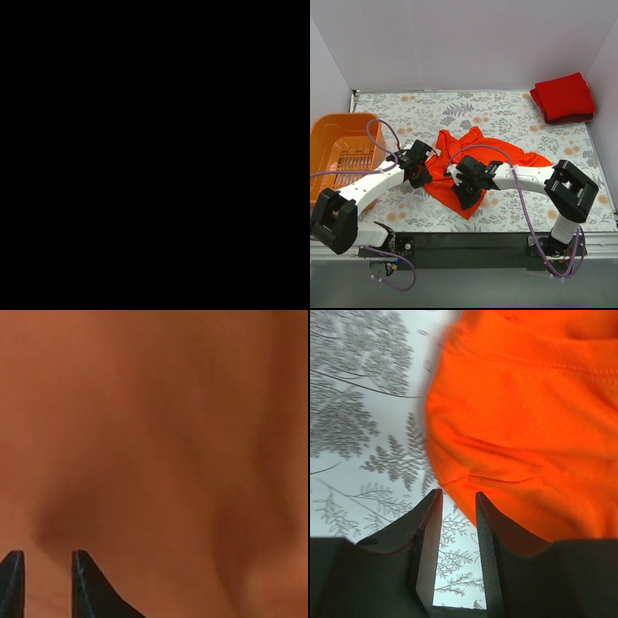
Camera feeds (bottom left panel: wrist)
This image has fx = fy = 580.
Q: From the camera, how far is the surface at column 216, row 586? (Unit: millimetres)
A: 139 mm
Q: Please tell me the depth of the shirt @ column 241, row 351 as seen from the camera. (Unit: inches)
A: 4.8 in
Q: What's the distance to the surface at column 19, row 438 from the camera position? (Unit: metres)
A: 0.143 m
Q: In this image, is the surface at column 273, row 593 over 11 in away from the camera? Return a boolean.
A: false
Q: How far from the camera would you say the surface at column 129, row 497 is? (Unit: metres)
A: 0.141 m
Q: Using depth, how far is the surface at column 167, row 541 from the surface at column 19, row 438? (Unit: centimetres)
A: 4.5 cm
